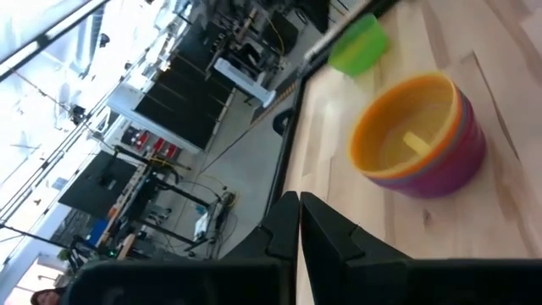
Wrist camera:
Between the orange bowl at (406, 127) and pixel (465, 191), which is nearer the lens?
pixel (465, 191)
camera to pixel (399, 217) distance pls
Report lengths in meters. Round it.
0.30
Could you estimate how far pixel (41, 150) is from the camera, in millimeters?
4012
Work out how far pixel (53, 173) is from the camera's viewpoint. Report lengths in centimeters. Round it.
402
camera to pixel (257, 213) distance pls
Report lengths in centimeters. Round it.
287
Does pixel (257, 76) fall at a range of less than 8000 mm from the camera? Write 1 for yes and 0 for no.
1
